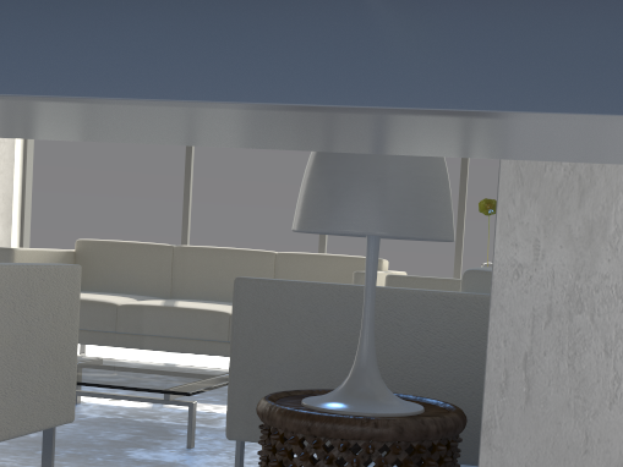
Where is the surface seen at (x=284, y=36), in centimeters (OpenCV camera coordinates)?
(-1, -6, 32)

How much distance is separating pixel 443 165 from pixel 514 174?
66cm

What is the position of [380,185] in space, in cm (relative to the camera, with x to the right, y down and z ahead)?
(14, -10, 216)

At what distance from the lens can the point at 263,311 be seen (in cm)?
288

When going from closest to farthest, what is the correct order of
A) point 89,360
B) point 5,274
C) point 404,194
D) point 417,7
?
point 417,7 < point 404,194 < point 5,274 < point 89,360

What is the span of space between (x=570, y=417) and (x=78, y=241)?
4680 mm

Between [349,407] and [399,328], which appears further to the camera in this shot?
[399,328]

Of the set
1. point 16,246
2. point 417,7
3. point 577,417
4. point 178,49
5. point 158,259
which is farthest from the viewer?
point 16,246

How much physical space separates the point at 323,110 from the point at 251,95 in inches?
0.8

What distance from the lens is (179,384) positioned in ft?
12.1

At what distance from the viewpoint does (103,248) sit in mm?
5900

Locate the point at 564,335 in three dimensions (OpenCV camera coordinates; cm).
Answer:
(37, 15, 158)

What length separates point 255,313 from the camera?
289 centimetres

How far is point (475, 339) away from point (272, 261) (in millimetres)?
2983

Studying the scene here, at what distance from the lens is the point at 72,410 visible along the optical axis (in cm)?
302

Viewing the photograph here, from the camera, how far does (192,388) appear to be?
362 centimetres

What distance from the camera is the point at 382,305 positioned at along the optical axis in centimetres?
279

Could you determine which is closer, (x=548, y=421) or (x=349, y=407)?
(x=548, y=421)

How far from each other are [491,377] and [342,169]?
0.71m

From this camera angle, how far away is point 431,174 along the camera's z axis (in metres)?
2.21

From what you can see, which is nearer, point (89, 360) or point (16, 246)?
point (89, 360)

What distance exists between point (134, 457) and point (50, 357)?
0.60m

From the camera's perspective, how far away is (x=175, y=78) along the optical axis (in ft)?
1.07
